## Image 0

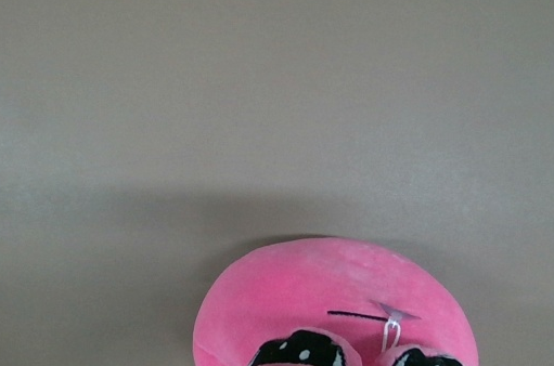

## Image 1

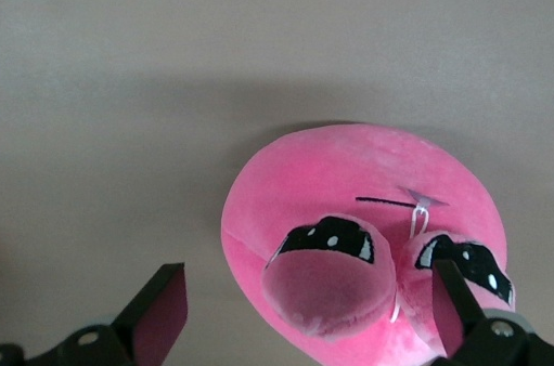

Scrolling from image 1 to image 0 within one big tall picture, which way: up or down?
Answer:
up
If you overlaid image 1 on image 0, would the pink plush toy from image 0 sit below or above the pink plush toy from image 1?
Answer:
below
